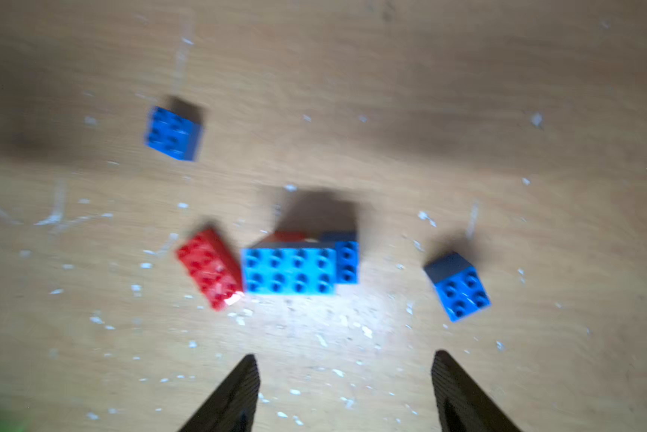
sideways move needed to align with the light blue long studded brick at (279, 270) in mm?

42 millimetres left

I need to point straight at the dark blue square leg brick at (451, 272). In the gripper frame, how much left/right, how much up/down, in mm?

84 millimetres right; 29 millimetres down

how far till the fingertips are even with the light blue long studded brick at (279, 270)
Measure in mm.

78 millimetres

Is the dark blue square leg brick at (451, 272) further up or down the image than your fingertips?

up

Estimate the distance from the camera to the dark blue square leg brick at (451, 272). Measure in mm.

192 millimetres

